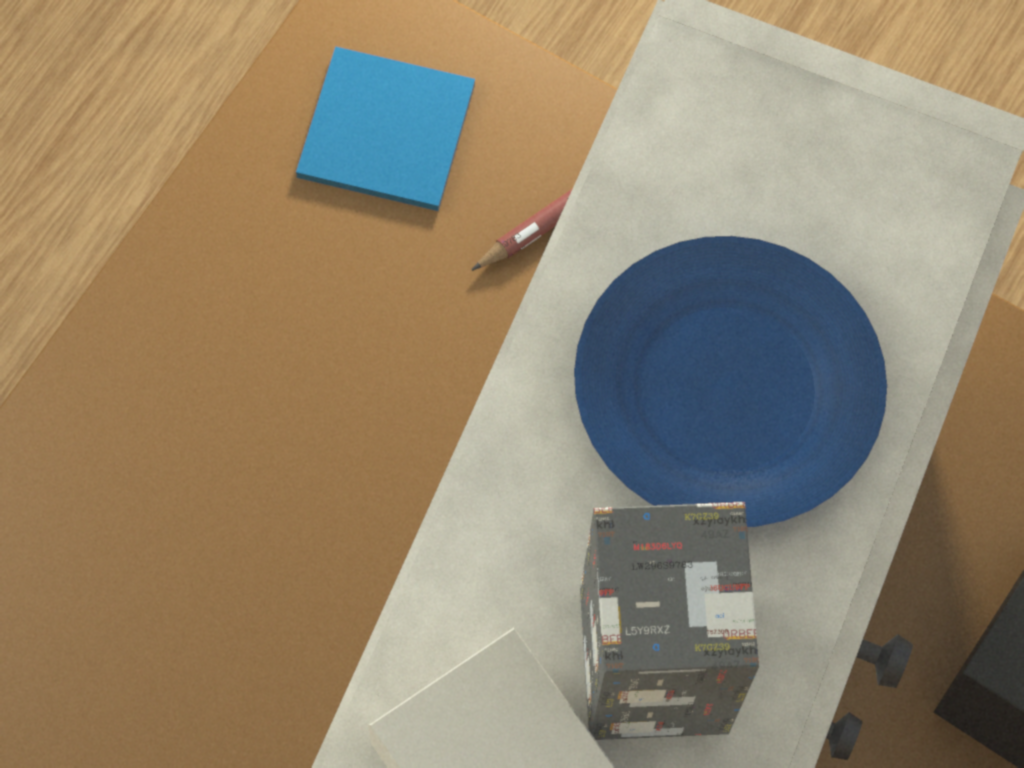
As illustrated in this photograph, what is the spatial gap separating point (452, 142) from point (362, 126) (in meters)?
0.061

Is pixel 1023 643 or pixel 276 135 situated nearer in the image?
pixel 1023 643

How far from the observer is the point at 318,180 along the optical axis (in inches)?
63.84

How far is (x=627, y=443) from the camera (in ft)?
3.871

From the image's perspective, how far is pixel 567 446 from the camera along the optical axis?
3.910 ft

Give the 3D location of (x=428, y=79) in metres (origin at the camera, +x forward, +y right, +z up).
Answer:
(1.645, -0.056, 0.203)

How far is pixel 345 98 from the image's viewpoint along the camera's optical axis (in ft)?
5.376

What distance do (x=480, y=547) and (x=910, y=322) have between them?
0.797ft

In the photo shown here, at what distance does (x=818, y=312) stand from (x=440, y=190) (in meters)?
0.462

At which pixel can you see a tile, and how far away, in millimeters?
[386,128], 1631 millimeters

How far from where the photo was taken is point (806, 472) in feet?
3.862

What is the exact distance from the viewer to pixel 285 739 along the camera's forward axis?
1.489 meters

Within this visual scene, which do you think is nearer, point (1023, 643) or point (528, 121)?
point (1023, 643)

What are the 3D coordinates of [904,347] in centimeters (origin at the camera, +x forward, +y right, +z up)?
(121.5, 19.3, 1.8)

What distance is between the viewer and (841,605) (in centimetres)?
116.6

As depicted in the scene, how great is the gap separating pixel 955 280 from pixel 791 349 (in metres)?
0.093

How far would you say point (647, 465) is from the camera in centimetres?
117.6

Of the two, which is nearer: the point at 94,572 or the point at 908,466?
the point at 908,466
